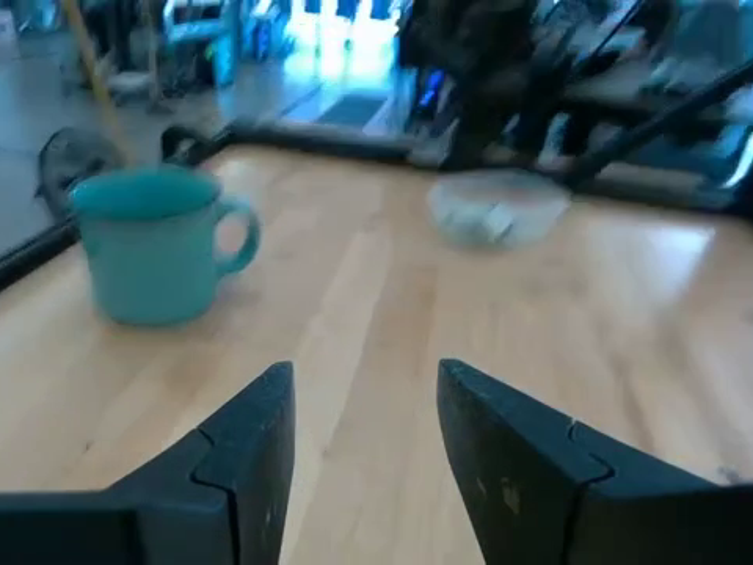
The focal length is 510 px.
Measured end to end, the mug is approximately 0.14 m.
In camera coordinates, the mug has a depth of 0.36 m.
